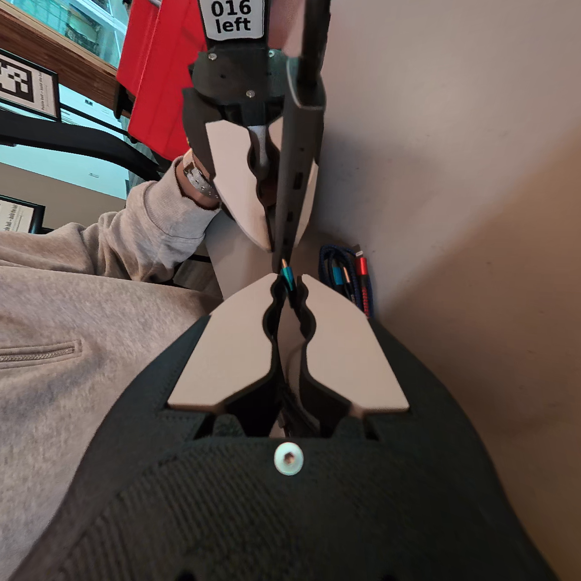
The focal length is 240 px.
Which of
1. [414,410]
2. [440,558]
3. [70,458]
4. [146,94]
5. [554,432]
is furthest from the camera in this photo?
[146,94]

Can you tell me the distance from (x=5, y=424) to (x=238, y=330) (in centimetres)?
26.6

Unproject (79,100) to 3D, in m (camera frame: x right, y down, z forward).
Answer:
(-3.128, -2.819, 3.613)

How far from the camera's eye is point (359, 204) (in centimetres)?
19.4

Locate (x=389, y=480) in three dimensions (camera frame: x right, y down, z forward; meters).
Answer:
(0.019, 0.037, 0.048)

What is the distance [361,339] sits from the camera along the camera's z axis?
8.6 centimetres

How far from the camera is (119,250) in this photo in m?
0.356

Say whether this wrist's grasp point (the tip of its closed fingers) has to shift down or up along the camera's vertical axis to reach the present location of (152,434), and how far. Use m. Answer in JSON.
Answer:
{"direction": "down", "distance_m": 0.041}

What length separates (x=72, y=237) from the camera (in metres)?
0.340

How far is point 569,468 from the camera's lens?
109 millimetres

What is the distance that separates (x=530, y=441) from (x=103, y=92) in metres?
2.094

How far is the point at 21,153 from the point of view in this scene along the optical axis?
10.111 feet

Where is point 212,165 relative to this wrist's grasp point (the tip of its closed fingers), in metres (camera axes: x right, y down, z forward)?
(-0.048, -0.071, 0.006)

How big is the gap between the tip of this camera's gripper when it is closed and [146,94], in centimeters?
34.5

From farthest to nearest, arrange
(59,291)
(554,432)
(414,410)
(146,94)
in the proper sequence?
1. (146,94)
2. (59,291)
3. (554,432)
4. (414,410)

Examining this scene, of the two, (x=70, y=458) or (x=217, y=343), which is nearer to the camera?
(x=217, y=343)

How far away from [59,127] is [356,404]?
1.449 metres

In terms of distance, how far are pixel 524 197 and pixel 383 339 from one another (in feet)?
0.387

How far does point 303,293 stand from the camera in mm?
115

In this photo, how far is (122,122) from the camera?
3.596 metres

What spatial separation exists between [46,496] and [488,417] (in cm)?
31.3

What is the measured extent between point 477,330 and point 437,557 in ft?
0.419

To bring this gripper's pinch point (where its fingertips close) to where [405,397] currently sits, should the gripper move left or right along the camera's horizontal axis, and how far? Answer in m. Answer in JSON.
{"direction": "right", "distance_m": 0.032}

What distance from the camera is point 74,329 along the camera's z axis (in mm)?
279

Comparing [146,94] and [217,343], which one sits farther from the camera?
[146,94]

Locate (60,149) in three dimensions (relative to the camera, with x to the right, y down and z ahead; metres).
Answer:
(-0.775, -0.475, 0.820)

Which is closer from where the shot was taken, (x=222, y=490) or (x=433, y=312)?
(x=222, y=490)
